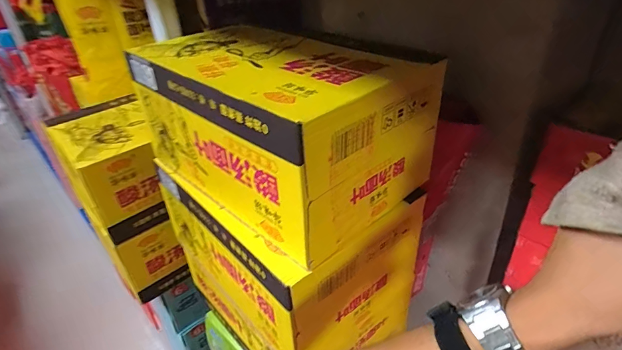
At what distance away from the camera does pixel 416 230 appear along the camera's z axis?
61.7 centimetres

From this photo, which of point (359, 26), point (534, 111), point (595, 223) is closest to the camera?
point (595, 223)

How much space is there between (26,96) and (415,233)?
2156 mm

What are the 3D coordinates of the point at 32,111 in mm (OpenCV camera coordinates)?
(-1482, -338, 2021)

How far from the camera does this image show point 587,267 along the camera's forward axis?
0.773ft

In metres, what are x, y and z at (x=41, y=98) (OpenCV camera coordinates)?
(-1.305, -0.372, 1.836)

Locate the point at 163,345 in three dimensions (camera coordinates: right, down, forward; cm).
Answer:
(-87.3, 101.1, 225.0)

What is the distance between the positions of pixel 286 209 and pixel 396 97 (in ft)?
0.608

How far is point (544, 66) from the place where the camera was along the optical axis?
56.9 centimetres

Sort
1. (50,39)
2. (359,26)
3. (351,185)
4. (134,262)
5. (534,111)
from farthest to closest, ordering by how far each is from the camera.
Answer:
(50,39)
(134,262)
(359,26)
(534,111)
(351,185)

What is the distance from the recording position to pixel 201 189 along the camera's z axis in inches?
23.80

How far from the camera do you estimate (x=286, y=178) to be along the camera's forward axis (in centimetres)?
40.1

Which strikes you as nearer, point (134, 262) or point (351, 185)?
point (351, 185)

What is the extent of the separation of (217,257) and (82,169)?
0.314m

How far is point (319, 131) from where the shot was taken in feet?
1.228

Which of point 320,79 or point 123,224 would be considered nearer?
point 320,79

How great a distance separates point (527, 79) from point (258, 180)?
449mm

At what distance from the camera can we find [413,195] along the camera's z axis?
0.568 meters

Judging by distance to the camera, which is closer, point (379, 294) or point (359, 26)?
point (379, 294)

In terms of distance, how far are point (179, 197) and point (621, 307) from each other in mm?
608

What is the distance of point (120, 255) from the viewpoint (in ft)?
2.647

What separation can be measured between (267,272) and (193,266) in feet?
1.348

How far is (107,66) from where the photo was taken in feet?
2.986
